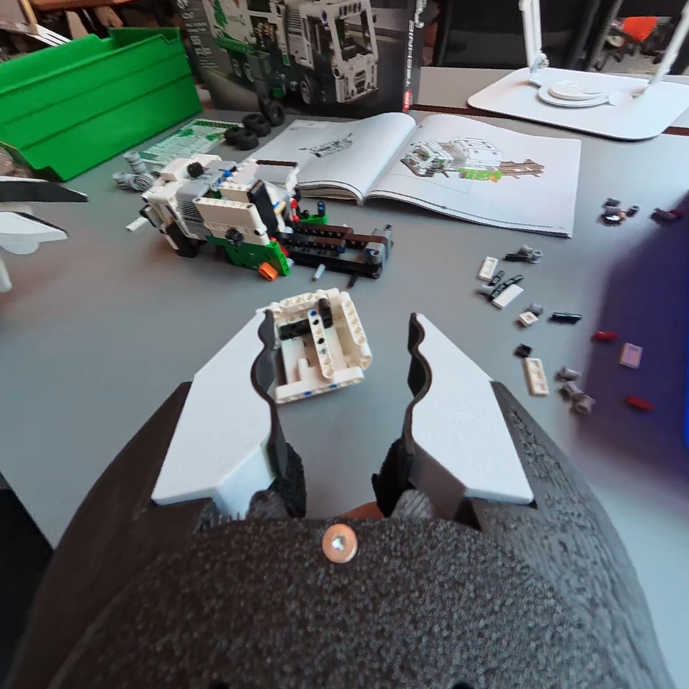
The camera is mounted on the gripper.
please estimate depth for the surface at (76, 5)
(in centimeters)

231.5cm

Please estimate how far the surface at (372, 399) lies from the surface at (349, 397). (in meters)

0.015m

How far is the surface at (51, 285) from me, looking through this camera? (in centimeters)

28.7cm

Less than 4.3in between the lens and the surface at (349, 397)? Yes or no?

no

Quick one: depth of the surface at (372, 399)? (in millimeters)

183mm

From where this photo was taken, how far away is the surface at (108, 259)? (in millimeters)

301mm

